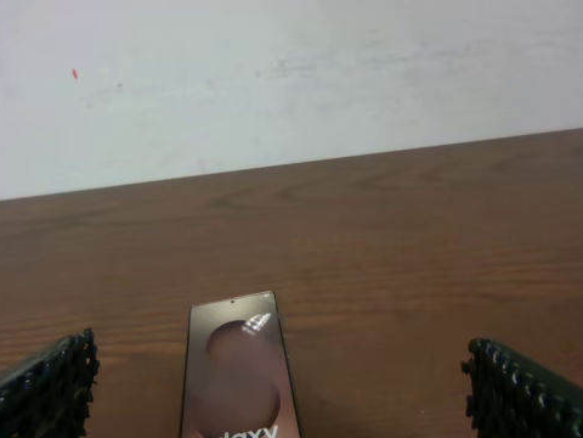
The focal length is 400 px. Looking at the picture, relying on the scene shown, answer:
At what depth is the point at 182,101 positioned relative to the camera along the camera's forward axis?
555 millimetres

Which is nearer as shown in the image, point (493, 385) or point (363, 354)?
point (493, 385)

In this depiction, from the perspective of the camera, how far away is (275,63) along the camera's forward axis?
550mm

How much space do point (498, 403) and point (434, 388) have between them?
8.34 inches

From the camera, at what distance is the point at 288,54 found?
54.6 cm

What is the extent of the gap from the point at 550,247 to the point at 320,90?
1.176 ft

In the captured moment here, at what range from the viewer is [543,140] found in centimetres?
64.1

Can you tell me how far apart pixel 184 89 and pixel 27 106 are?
0.21 meters

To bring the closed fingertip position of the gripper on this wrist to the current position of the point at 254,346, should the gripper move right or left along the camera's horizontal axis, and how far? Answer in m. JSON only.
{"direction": "left", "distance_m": 0.028}

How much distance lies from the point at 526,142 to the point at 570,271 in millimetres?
345

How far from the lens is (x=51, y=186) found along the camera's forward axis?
0.59 m

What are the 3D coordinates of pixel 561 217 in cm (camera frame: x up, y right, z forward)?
(0.2, 30.6, 44.3)

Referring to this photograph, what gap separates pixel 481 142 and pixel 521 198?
19.6cm

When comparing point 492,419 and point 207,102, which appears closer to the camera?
point 492,419

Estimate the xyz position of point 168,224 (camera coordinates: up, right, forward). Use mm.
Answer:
(-7, -152, 488)

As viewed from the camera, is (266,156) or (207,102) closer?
(207,102)

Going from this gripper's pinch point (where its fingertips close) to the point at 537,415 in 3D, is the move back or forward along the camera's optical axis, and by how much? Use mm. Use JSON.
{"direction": "back", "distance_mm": 26}

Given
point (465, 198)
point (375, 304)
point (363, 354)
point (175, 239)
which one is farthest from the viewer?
point (465, 198)

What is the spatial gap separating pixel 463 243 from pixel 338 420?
240 millimetres

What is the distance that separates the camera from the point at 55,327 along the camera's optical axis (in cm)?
34.5

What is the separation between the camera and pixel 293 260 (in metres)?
0.41

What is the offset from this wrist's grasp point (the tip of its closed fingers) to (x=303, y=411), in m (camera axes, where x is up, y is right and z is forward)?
(-0.095, 0.009, 0.168)

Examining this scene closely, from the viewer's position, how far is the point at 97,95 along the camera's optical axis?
536 mm

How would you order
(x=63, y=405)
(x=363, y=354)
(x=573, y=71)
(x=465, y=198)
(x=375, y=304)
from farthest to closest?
(x=573, y=71) > (x=465, y=198) > (x=375, y=304) > (x=363, y=354) > (x=63, y=405)

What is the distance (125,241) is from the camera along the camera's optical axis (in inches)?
18.13

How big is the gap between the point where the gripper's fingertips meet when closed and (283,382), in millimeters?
201

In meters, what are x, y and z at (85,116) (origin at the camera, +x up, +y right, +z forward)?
(0.143, -0.286, 0.545)
